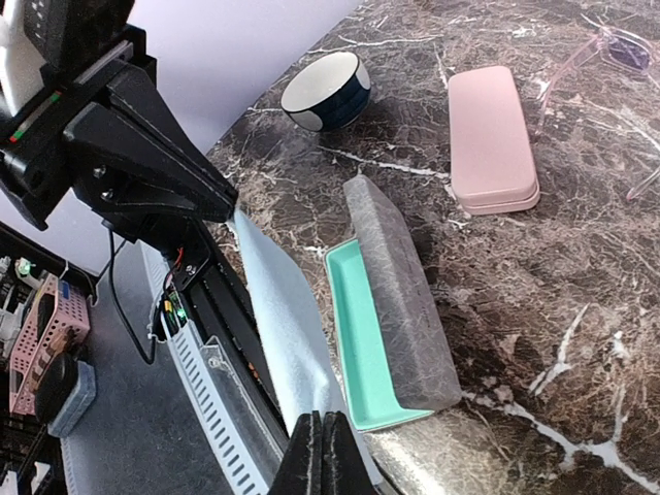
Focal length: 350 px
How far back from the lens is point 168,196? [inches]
Its depth is about 6.1 in.
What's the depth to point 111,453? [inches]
It's roughly 14.5 in from the lens.
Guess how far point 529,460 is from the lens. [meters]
0.167 m.
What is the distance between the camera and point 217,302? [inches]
It's about 15.8 in away.
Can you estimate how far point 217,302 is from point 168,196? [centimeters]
I'd say 26.5 cm.
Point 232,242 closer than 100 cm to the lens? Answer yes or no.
yes
